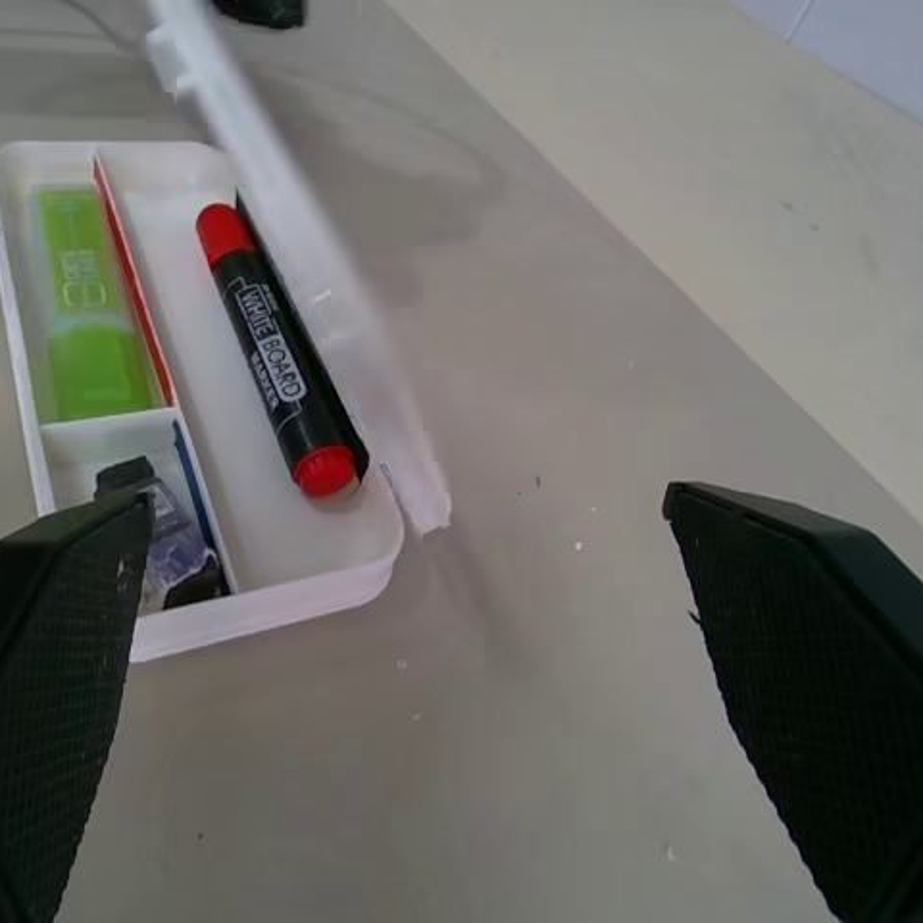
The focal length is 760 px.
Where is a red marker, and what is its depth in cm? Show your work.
Position in the image: (275, 377)
Edge pixels: (246, 361), (307, 336)
Size in the image = √((307 − 246)² + (361 − 336)²) = 66 px
Actual size ≈ 2.0 cm
Distance = focal length × actual size ÷ size in the image = 760 × 2.0 ÷ 66 = 23.0 cm
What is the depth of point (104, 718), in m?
0.082
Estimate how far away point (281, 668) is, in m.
0.191
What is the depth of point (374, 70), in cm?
40.0
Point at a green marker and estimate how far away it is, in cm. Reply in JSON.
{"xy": [87, 300], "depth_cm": 23.6}
